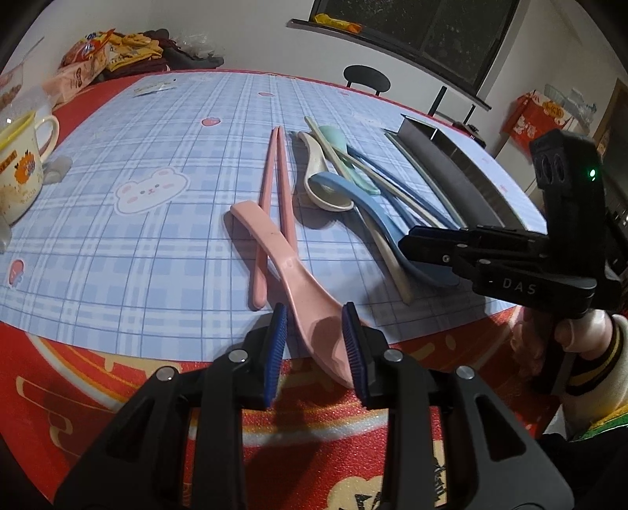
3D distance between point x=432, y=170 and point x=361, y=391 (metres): 0.331
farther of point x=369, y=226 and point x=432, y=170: point x=432, y=170
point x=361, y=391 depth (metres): 0.066
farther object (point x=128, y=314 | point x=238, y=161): point x=238, y=161
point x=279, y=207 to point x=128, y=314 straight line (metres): 0.131
